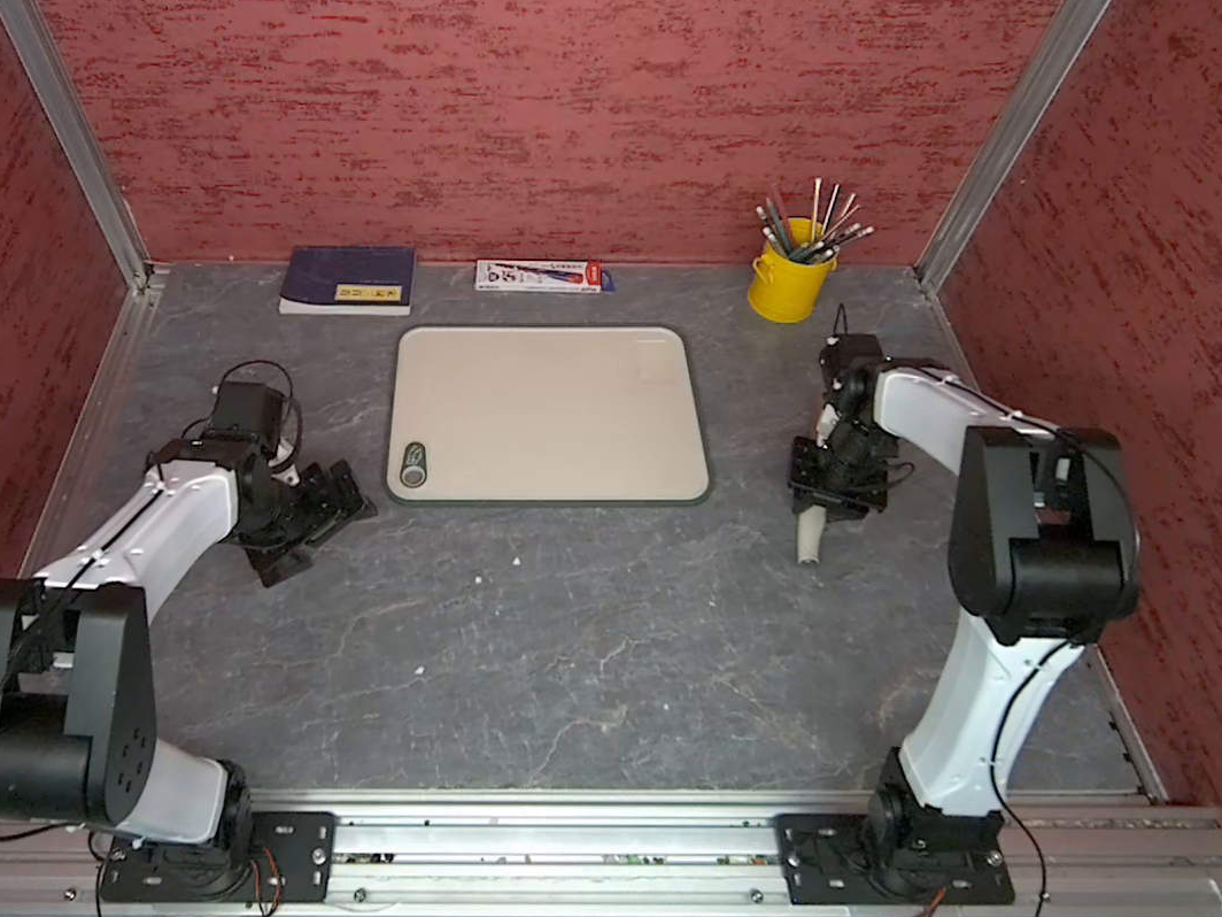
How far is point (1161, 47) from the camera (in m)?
0.848
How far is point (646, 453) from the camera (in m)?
1.031
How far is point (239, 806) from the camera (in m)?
0.671
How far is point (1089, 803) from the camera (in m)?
0.815
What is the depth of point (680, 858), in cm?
77.0
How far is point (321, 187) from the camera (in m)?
1.158
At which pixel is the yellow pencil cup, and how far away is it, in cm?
(786, 287), 114.1 cm
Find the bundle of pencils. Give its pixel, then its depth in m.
(834, 220), 1.106 m
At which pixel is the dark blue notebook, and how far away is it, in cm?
(317, 279), 120.9 cm
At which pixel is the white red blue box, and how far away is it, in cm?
(513, 275), 120.2 cm
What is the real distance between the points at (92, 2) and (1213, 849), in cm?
143.4
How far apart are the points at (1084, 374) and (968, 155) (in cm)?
33.5
